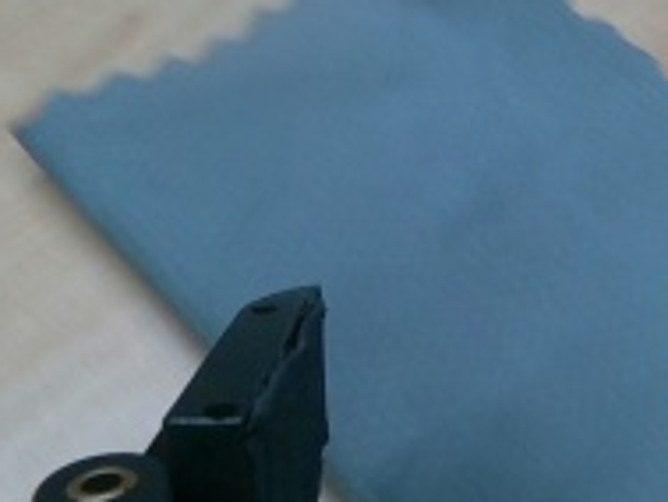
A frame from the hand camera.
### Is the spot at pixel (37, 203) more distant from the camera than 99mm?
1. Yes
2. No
1. Yes

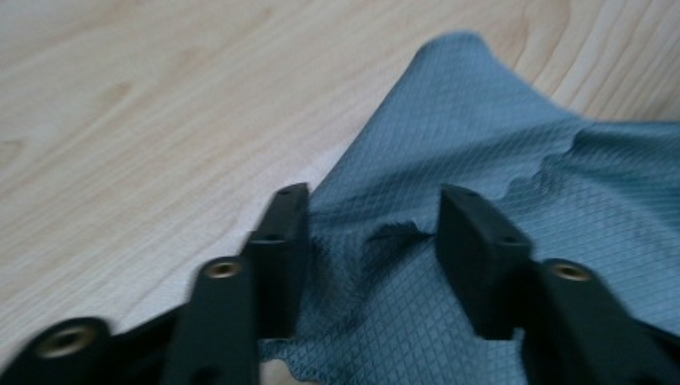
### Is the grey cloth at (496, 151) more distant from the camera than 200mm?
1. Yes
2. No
2. No

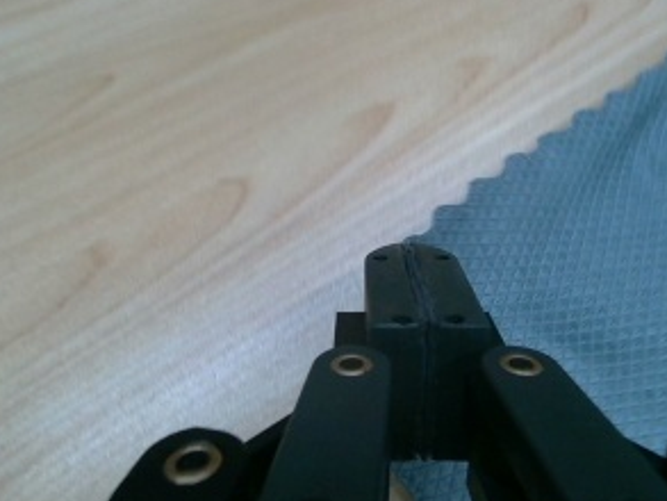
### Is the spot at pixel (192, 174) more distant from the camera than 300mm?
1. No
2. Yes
1. No

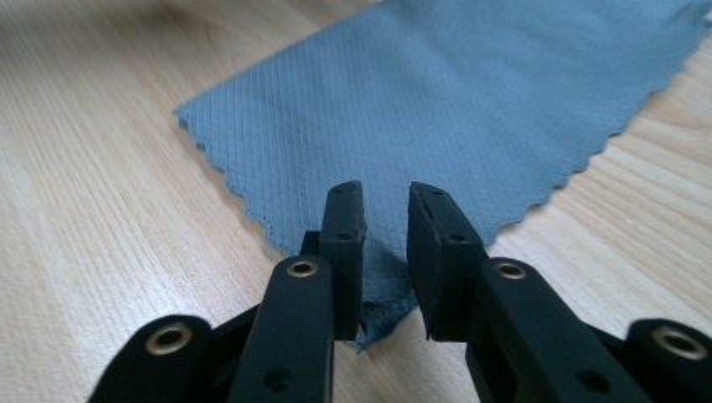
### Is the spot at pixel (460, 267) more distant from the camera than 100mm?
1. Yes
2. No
2. No

